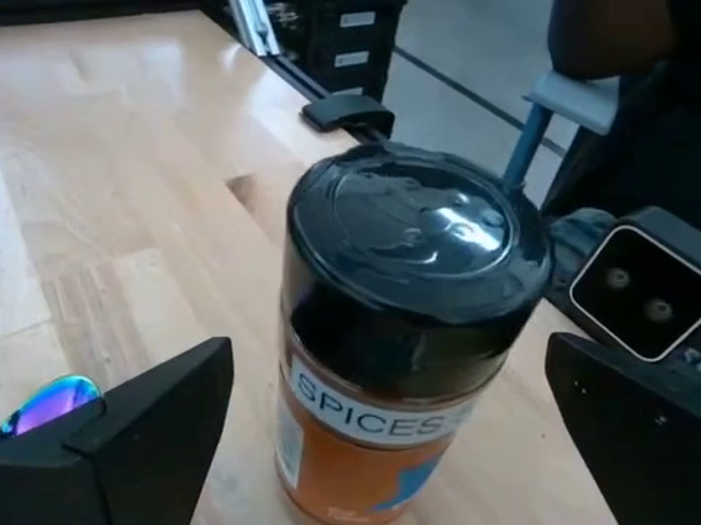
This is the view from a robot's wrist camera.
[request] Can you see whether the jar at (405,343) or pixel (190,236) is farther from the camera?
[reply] pixel (190,236)
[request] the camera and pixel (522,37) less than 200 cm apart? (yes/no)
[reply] No.
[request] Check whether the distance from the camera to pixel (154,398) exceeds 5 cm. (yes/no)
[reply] Yes.
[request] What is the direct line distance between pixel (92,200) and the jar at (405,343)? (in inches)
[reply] It's about 8 in.
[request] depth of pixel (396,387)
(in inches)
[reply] That's 3 in.
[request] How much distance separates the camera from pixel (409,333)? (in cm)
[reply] I'd say 7 cm.
